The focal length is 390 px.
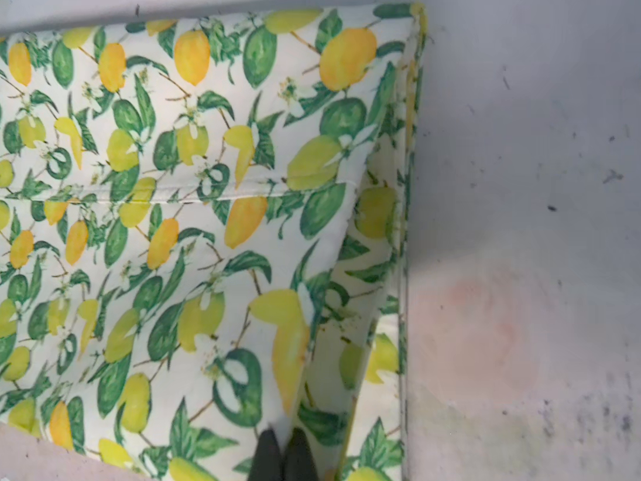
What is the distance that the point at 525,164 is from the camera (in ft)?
0.520

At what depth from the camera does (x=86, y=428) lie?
0.141 m

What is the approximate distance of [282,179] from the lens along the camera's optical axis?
167 millimetres

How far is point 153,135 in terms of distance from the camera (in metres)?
0.194

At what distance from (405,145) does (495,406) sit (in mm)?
98

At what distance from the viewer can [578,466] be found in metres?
0.152

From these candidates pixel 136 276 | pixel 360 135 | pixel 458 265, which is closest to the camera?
pixel 360 135

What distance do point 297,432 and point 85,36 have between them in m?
0.211

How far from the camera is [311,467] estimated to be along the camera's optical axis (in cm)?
8.2

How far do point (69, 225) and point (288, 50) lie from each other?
0.159 meters

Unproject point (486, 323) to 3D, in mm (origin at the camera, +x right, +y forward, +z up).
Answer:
(62, 162, -29)

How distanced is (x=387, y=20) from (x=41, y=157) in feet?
0.696

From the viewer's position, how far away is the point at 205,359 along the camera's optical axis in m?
0.120

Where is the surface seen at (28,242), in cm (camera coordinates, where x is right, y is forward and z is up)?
(-18.2, 22.8, -0.2)

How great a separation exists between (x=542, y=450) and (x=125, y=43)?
24.2cm

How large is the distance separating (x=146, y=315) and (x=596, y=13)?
203mm

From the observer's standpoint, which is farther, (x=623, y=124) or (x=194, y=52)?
(x=194, y=52)

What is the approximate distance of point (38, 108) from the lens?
21.5cm

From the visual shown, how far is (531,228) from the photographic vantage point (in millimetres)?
158

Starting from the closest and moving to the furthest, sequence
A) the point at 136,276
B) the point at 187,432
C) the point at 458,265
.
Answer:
1. the point at 187,432
2. the point at 458,265
3. the point at 136,276

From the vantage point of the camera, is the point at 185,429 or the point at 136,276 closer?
the point at 185,429

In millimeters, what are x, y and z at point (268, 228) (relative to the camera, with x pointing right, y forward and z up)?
(-21, 155, 4)
